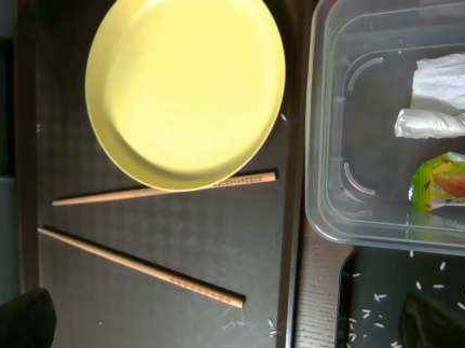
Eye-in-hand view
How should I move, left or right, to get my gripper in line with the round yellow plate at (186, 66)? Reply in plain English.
The lateral correction needed for the round yellow plate at (186, 66) is to the left.
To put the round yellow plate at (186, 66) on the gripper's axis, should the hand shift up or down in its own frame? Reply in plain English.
To aim directly at the round yellow plate at (186, 66), the end effector must shift, in its own frame, up.
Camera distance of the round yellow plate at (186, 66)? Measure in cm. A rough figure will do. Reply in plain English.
The camera depth at the round yellow plate at (186, 66) is 31 cm.
